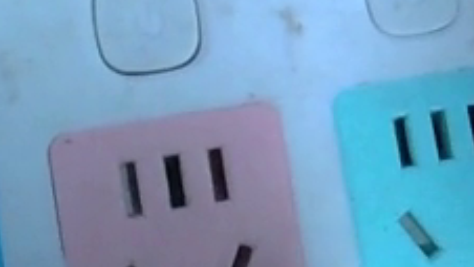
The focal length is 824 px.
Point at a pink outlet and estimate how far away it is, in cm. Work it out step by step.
Position in the image: (183, 230)
Opposite edges: (66, 257), (297, 216)
Apparent span = √((297 - 66)² + (257 - 216)²) = 235 px
Actual span ≈ 3.3 cm
Depth = focal length · actual span / apparent span = 824 · 3.3 / 235 = 11.6 cm
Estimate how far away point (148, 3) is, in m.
0.120
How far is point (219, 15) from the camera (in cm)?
12.2
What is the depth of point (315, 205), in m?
0.122
